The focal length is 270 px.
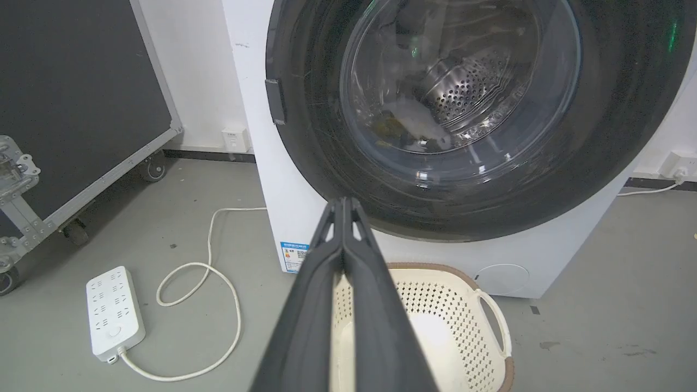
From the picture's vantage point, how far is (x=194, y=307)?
63.1cm

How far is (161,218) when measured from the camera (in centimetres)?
90.3

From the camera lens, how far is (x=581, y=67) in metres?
0.31

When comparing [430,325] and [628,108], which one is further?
[430,325]

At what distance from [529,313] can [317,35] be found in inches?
28.23

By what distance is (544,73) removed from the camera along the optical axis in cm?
34.9

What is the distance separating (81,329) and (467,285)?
0.87 meters

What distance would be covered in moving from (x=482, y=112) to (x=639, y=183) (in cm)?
102.8

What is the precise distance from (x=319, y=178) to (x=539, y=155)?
0.32m

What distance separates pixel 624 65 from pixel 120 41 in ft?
3.88

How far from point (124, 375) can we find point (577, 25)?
0.94 metres

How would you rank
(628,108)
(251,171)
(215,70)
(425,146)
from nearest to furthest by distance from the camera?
1. (628,108)
2. (425,146)
3. (215,70)
4. (251,171)

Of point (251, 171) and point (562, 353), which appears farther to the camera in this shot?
point (251, 171)

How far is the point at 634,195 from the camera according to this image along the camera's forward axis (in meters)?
0.91

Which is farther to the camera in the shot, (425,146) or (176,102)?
(176,102)

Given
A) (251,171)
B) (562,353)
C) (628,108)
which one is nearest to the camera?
(628,108)

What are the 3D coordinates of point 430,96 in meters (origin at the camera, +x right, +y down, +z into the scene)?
(0.128, -0.144, 0.406)

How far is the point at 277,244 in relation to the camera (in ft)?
1.98

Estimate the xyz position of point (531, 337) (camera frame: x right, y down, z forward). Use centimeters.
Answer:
(39.8, 31.8, 55.7)

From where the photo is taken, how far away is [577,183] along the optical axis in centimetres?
35.7

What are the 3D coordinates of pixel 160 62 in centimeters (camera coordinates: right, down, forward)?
(-70.1, -48.0, 97.5)

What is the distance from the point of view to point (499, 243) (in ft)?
1.66

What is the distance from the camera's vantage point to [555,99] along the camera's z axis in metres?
0.35
